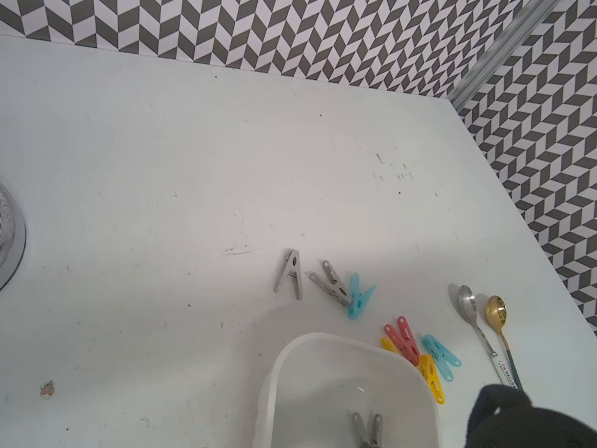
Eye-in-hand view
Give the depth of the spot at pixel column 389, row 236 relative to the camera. ~50.3 cm
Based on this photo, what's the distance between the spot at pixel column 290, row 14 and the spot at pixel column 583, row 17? ~53.6 cm
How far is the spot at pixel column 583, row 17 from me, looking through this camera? ~68.4 cm
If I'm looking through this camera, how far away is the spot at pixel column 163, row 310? ~29.6 cm
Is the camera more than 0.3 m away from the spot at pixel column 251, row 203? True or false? true
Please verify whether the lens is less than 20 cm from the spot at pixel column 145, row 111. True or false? false
